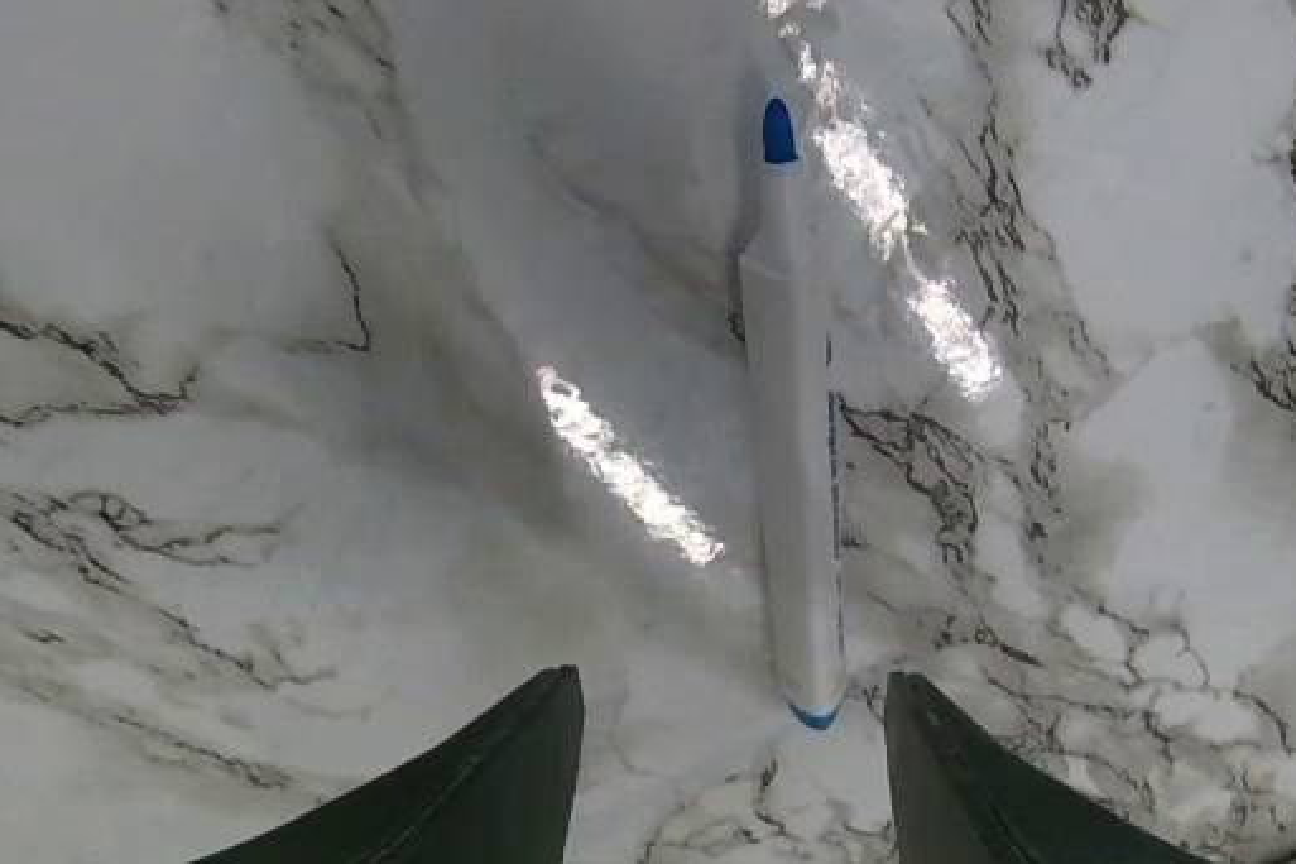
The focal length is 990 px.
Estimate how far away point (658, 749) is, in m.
0.20
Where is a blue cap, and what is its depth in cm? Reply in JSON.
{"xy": [779, 127], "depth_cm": 12.4}
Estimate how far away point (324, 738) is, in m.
0.18
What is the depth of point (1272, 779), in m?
0.25
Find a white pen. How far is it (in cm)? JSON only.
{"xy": [784, 274], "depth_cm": 14.0}
